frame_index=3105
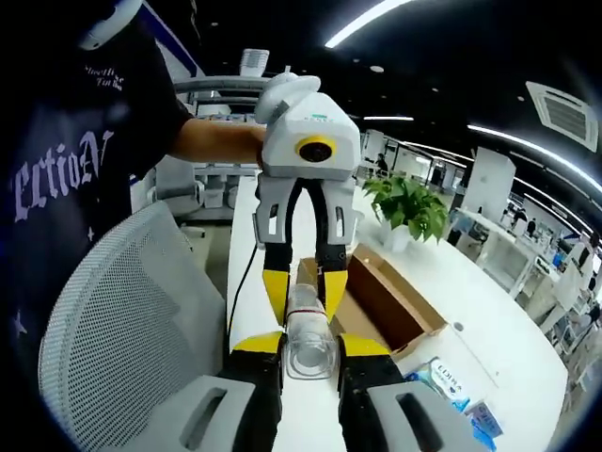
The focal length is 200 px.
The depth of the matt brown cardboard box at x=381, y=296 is 16.7 inches.
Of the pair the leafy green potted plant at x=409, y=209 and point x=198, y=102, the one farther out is point x=198, y=102.
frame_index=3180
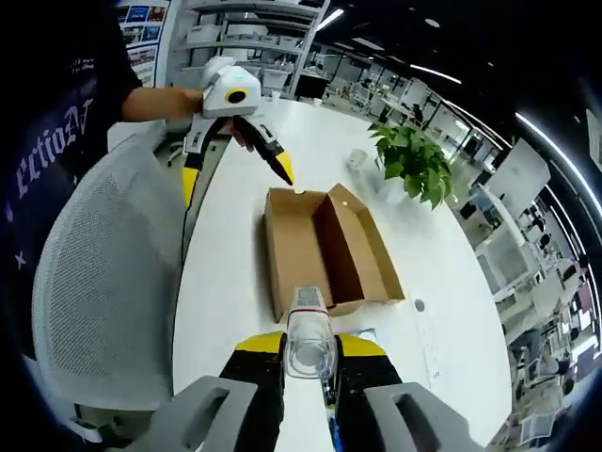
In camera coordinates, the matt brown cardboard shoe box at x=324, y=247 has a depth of 19.4 inches.
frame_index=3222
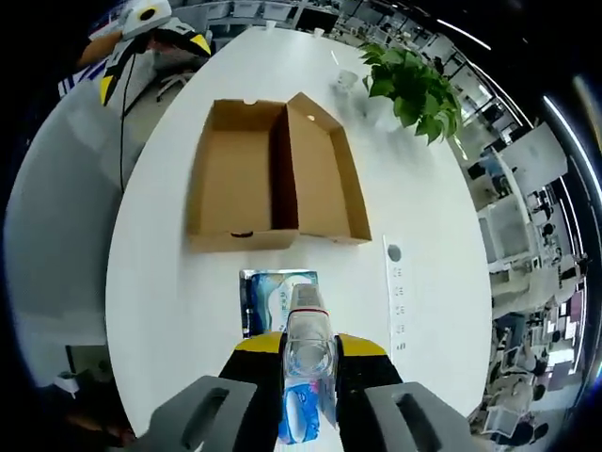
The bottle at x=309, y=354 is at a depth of 3.5 inches.
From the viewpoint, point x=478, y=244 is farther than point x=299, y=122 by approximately 10.1 inches.
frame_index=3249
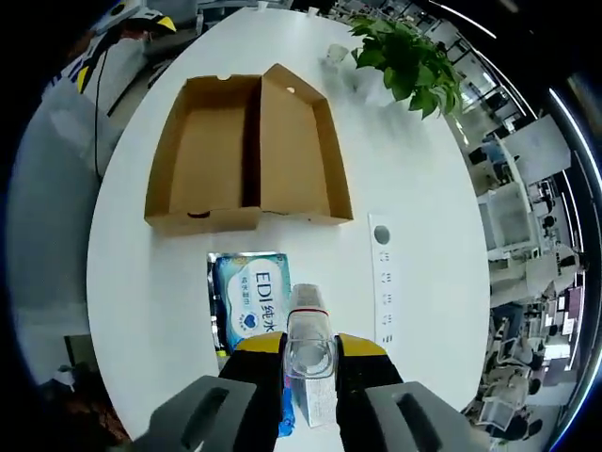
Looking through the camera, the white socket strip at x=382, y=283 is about 14.4 inches away.
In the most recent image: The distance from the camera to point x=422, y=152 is 20.4 inches.
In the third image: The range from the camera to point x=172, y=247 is 10.9 inches.
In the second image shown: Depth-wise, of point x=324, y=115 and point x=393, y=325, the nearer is point x=393, y=325.
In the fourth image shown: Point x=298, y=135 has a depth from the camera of 12.6 inches.
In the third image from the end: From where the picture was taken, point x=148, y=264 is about 11.0 inches away.
